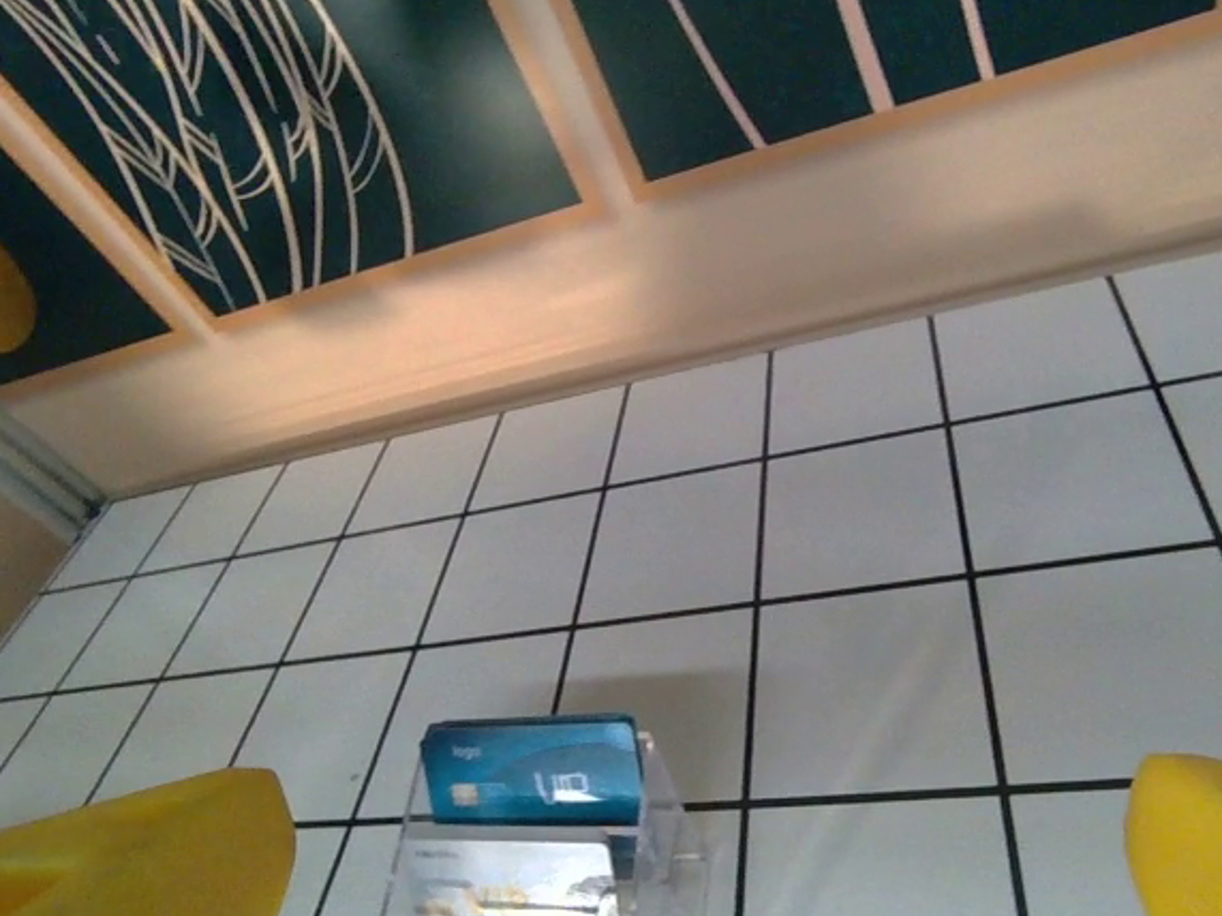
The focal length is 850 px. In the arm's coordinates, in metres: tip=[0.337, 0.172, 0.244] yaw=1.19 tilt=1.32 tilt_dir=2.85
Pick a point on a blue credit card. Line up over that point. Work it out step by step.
Blue credit card: pixel (568, 769)
Where the gripper would land: below the picture
Gap right in the picture ≈ -0.109 m
Gap up in the picture ≈ 0.116 m
Picture right, in the arm's axes = (cos(yaw), sin(yaw)) = (cos(1.19), sin(1.19)) = (0.372, 0.928)
Picture up, in the arm's axes = (-sin(yaw), cos(yaw)) = (-0.928, 0.372)
Move = gap right * picture right + gap up * picture up = -0.109 * (0.372, 0.928) + 0.116 * (-0.928, 0.372) = (-0.148, -0.058) m
Goal = tip + move = (0.337, 0.172) + (-0.148, -0.058) = (0.189, 0.114) m
Length of the move = sqrt((-0.148)^2 + (-0.058)^2) = 0.159 m
Lined up before the move (within 0.02 m)? 0.159 >= 0.02, so no
